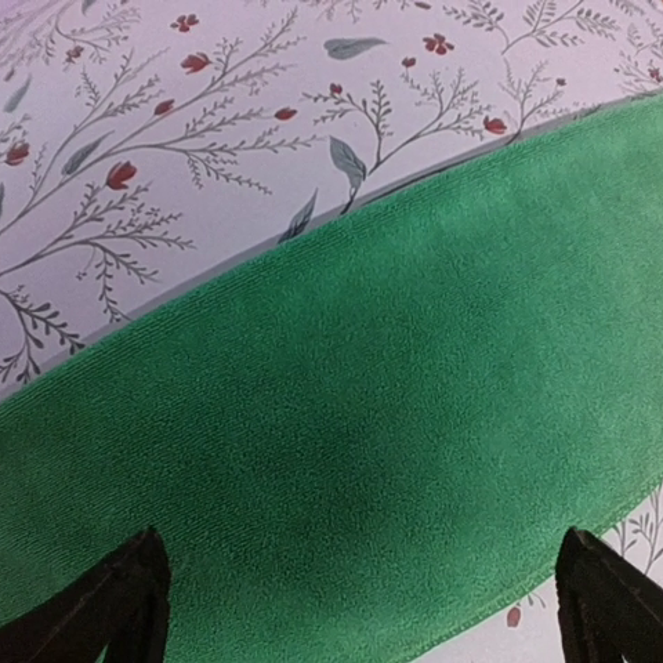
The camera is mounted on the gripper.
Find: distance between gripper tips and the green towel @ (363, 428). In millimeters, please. 63 mm
